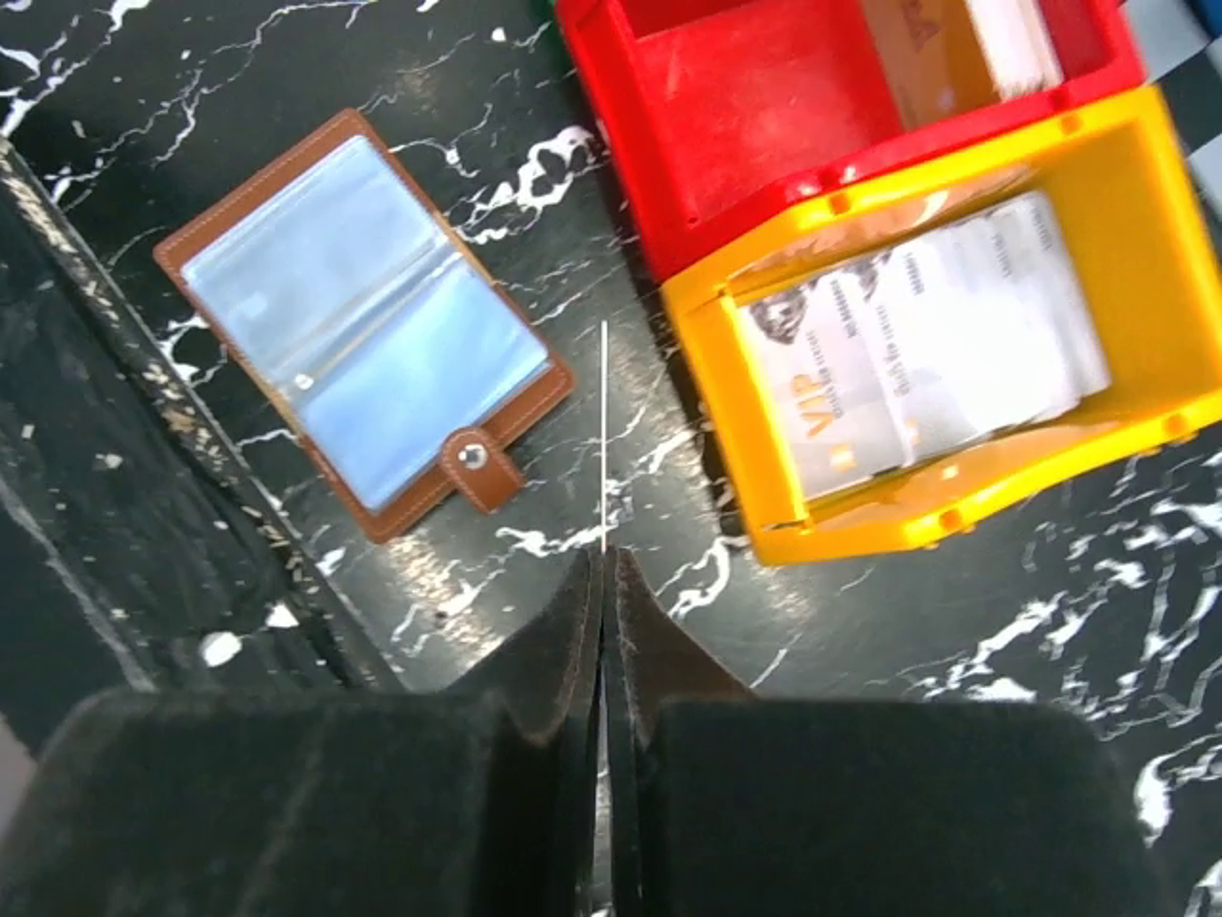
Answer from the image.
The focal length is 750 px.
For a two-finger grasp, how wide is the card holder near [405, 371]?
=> ~10.2 centimetres
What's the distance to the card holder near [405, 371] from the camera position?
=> ~30.2 centimetres
